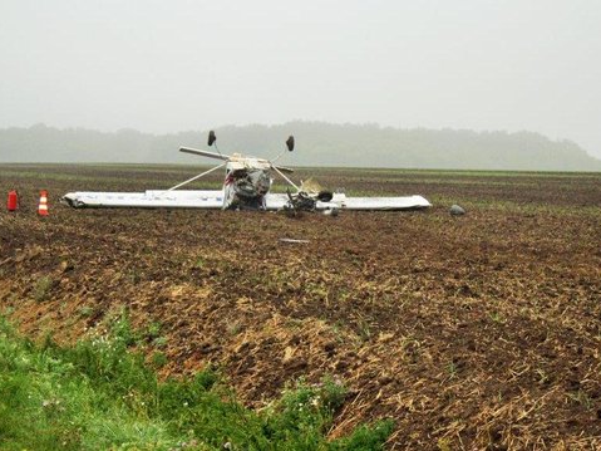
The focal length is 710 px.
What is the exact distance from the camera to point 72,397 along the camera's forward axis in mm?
9322

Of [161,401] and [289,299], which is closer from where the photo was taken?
[161,401]

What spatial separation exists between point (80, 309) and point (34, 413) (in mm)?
4728

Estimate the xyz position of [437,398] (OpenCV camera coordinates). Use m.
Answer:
(1.56, 1.97, 8.02)

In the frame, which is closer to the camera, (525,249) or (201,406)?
(201,406)

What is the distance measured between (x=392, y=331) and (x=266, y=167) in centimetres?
1621

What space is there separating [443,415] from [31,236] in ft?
49.6

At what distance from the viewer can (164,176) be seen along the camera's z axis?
6106cm

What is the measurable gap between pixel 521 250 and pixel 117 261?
9590 millimetres

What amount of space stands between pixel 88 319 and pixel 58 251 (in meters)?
5.03

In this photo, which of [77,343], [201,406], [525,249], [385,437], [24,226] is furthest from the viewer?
[24,226]

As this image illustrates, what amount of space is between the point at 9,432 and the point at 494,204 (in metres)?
26.0

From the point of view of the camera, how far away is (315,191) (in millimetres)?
26428

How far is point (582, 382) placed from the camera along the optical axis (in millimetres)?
7952

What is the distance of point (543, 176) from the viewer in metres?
58.1

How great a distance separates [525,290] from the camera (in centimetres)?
1255

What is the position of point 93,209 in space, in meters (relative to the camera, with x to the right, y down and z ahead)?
(-7.64, -0.60, 26.72)

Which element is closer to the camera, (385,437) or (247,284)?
(385,437)

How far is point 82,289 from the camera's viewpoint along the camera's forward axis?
14.3m

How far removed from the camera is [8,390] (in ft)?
30.9

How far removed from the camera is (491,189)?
41160mm

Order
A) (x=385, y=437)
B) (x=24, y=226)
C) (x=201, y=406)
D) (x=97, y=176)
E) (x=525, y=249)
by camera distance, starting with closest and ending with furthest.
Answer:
(x=385, y=437) → (x=201, y=406) → (x=525, y=249) → (x=24, y=226) → (x=97, y=176)

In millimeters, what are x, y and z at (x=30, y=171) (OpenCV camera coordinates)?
(-25675, -5144, 69186)
